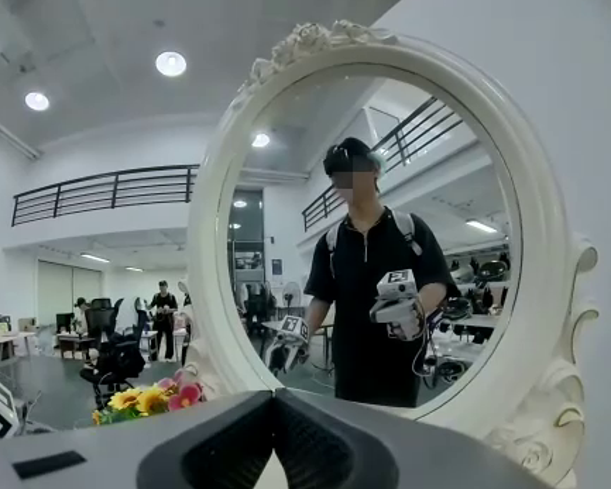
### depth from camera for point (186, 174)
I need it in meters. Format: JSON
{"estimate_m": 3.72}

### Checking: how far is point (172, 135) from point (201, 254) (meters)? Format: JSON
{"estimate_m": 4.91}

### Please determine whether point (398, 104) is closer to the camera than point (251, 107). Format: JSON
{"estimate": false}

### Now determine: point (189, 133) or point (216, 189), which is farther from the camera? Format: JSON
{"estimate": "point (189, 133)"}

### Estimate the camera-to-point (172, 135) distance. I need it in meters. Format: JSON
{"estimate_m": 3.85}

